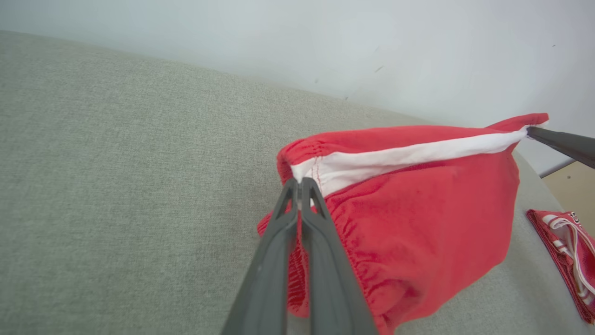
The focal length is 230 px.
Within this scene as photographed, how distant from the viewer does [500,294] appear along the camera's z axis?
0.721 ft

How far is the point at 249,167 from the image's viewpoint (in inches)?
7.73

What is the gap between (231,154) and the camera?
0.197 metres

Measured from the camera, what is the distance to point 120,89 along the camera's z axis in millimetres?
201

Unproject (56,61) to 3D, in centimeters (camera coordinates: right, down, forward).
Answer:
(-22.5, -9.3, 19.9)

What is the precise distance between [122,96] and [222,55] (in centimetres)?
24.5

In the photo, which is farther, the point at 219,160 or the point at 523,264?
the point at 523,264

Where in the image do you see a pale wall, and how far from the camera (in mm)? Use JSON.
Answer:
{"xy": [326, 42], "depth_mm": 409}

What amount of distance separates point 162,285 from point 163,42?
0.386 m

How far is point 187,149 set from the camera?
18.6 centimetres

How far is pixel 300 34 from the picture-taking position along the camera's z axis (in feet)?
1.288

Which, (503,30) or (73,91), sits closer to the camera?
(73,91)

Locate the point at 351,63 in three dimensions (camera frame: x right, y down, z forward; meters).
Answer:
(0.110, -0.195, 0.452)

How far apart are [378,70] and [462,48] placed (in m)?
0.178

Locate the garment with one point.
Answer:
[419,209]

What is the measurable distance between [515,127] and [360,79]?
31.0 centimetres

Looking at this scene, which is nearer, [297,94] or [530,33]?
[297,94]

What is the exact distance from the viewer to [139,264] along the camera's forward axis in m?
0.132

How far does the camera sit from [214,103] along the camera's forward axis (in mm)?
231
